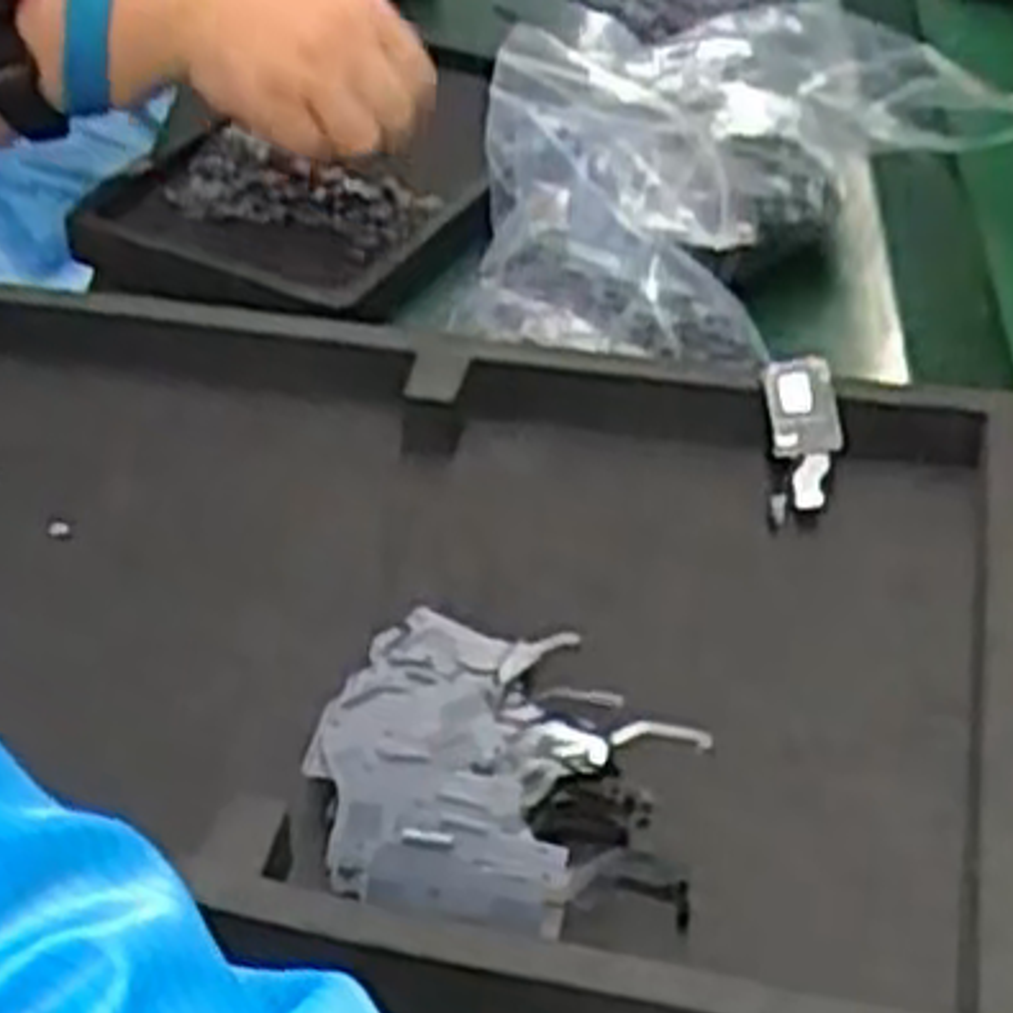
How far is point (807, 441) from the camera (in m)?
0.606
